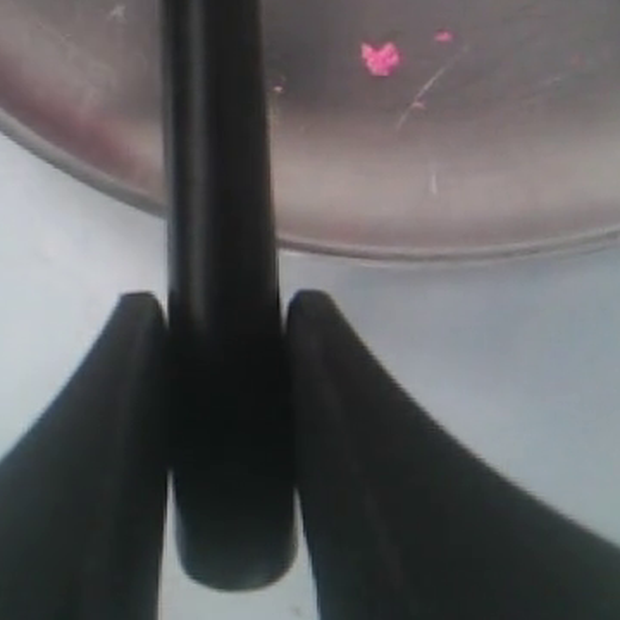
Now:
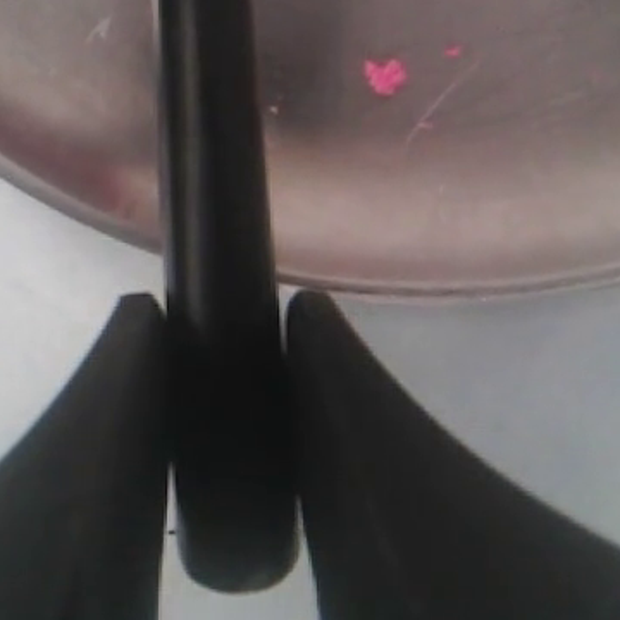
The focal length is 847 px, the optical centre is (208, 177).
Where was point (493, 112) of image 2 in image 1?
[480, 93]
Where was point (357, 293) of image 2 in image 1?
[351, 257]
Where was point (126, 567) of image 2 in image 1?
on the gripper
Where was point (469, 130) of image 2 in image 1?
[458, 109]
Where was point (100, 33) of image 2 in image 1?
[117, 16]
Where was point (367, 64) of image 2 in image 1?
[364, 48]
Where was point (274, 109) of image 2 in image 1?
[279, 89]
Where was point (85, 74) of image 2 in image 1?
[102, 54]
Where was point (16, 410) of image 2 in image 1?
[33, 369]
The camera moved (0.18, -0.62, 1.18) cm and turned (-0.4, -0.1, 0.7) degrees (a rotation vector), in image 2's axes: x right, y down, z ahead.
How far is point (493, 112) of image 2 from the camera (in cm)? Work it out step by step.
In image 1: (480, 93)
Lens distortion: small
Without the rotation = (480, 93) rotated by (0.4, 0.1, -0.7) degrees = (481, 84)
Parallax in y = 84 - 112 = -28 px
Pixels from centre = 84 - 177 = -93 px
Depth = (focal length * move down - pixels from centre * move ahead) / parallax = (847 * (-0.62) - (-93) * 1.18) / (-28) = (-525.14 - (-109.74)) / (-28) = -415.4 / (-28) = 14.8 cm
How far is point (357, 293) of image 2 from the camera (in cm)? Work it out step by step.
In image 1: (351, 257)
Lens distortion: small
Without the rotation = (351, 257) rotated by (0.4, 0.1, -0.7) degrees = (353, 249)
Parallax in y = 249 - 293 = -44 px
Pixels from centre = 249 - 177 = 72 px
Depth = (focal length * move down - pixels from centre * move ahead) / parallax = (847 * (-0.62) - 72 * 1.18) / (-44) = (-525.14 - 84.96) / (-44) = -610.1 / (-44) = 13.9 cm
